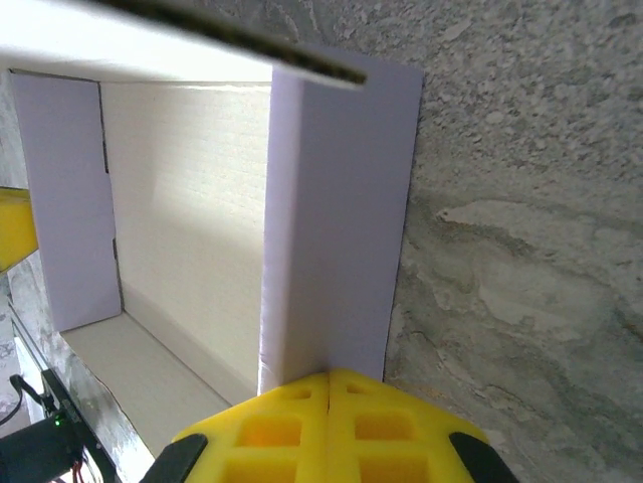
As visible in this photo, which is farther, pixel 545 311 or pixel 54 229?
pixel 54 229

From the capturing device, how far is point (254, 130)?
0.424 ft

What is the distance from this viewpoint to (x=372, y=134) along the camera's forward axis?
0.267ft

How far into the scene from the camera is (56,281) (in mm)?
218

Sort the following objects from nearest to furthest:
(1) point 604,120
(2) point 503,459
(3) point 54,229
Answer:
1. (1) point 604,120
2. (2) point 503,459
3. (3) point 54,229

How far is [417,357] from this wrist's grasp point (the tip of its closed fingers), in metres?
0.027

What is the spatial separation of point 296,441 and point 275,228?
0.039 metres

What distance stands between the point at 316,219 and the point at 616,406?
0.225 ft

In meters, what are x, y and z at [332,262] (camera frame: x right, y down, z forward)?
(0.002, 0.004, 0.084)

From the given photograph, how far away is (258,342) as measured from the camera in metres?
0.151

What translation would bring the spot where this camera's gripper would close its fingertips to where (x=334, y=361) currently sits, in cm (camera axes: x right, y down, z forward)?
(0.2, -0.7, 0.0)

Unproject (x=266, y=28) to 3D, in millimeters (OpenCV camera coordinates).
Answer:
(-17, -66, 120)

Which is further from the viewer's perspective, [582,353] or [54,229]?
[54,229]

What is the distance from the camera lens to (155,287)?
0.209 metres

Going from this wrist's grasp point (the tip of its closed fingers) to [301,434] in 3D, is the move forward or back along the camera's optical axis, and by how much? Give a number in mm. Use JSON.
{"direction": "back", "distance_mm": 28}

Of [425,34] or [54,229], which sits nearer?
[425,34]

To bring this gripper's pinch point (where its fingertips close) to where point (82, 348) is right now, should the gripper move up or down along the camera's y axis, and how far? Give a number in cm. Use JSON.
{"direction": "down", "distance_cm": 2.3}

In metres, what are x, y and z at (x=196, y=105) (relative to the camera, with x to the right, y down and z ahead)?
(-0.048, -0.052, 0.149)

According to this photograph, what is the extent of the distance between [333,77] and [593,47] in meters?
0.046

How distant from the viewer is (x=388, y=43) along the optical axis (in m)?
0.094

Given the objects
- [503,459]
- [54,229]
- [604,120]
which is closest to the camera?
[604,120]

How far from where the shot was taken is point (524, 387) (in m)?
0.087

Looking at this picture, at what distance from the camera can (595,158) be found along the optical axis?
0.070 meters

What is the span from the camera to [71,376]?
403mm

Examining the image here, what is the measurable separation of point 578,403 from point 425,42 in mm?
84

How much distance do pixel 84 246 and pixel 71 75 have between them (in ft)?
0.299

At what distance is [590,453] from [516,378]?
19 millimetres
